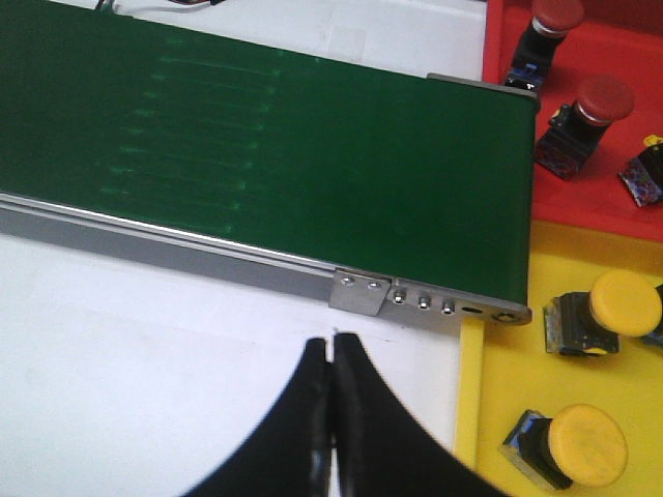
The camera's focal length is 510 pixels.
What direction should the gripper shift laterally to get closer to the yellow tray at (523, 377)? Right.
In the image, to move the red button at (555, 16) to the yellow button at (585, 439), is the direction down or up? Down.
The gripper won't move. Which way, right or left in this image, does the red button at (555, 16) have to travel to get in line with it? Left.
